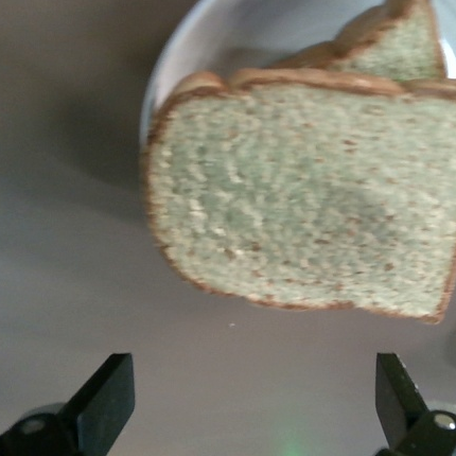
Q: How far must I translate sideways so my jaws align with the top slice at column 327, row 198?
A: Roughly 1.0 inches to the right.
